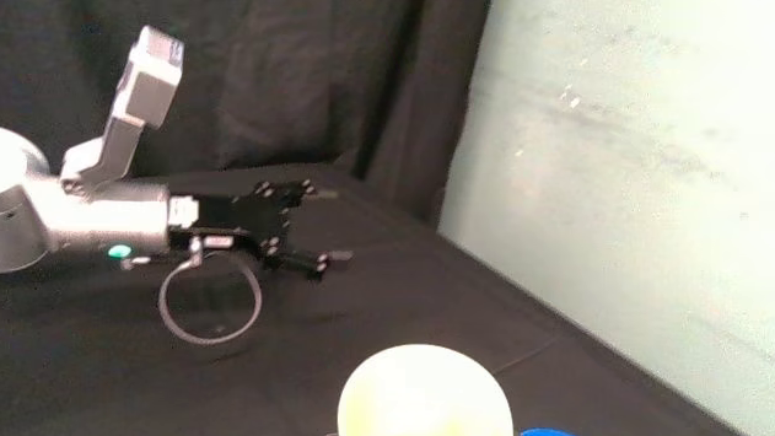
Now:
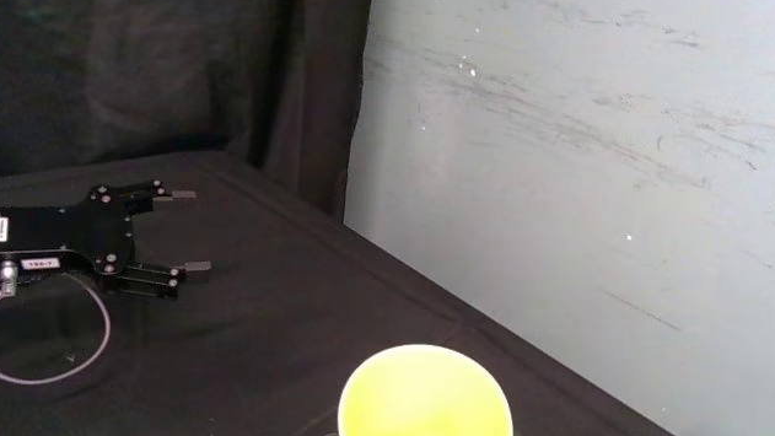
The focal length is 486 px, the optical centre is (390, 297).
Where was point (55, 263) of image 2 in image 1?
[229, 242]
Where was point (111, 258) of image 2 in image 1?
[274, 241]
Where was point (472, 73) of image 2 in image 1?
[574, 102]
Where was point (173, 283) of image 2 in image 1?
[322, 267]
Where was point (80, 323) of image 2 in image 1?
[224, 302]
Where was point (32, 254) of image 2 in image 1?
[214, 232]
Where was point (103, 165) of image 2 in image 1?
[232, 171]
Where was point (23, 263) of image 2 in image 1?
[207, 239]
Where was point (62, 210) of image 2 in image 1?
[235, 199]
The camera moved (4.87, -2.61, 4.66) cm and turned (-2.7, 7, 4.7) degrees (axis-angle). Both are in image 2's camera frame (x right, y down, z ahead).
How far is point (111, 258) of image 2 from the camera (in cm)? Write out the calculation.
In image 1: (274, 241)
Lens distortion: small
Without the rotation = (274, 241) rotated by (2.7, -7, -4.7) degrees = (203, 228)
Disparity in x = 203 - 111 = 92 px
Pixels from centre = 203 - 390 = -187 px
Depth = (focal length * move right - pixels from centre * move ahead) / disparity = (486 * 4.87 - (-187) * 4.66) / 92 = (2366.82 - (-871.42)) / 92 = 3238.24 / 92 = 35.2 cm
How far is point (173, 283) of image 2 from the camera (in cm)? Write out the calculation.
In image 1: (322, 267)
Lens distortion: small
Without the rotation = (322, 267) rotated by (2.7, -7, -4.7) degrees = (256, 251)
Disparity in x = 256 - 173 = 83 px
Pixels from centre = 256 - 390 = -134 px
Depth = (focal length * move right - pixels from centre * move ahead) / disparity = (486 * 4.87 - (-134) * 4.66) / 83 = (2366.82 - (-624.44)) / 83 = 2991.26 / 83 = 36.0 cm
